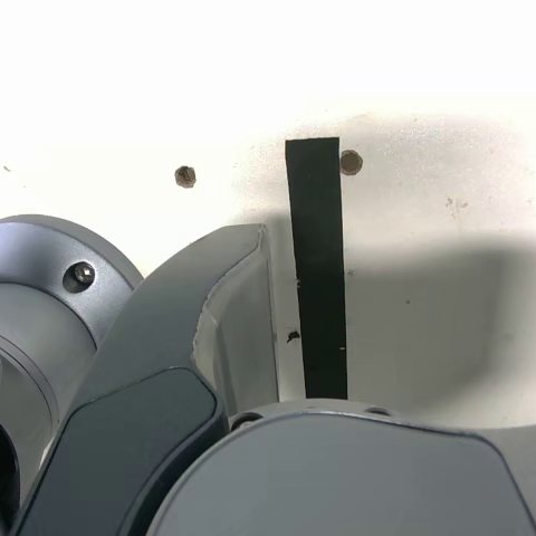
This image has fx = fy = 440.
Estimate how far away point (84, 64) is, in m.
0.161
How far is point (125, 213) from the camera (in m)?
0.183
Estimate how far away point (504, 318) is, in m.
0.180
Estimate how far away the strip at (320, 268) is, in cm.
17.8
